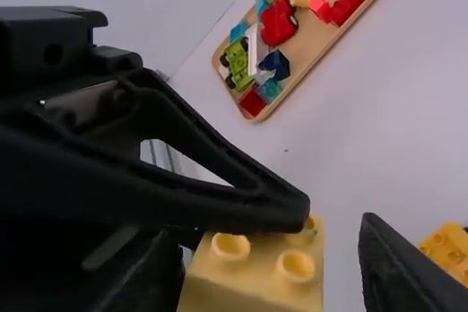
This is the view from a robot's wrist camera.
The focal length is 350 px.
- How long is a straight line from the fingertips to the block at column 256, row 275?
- 1.4 cm.
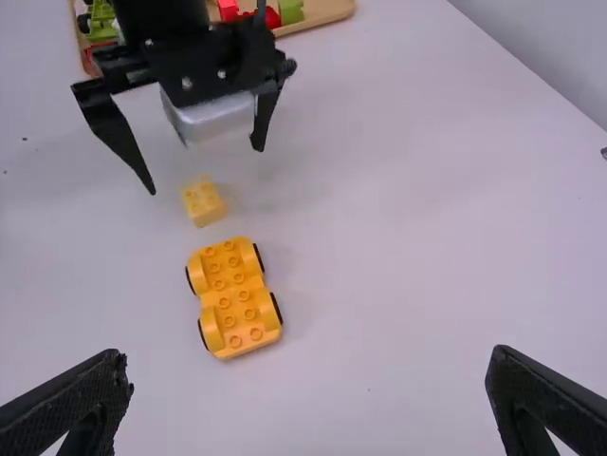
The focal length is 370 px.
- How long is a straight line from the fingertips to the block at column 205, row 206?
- 26.5 cm.
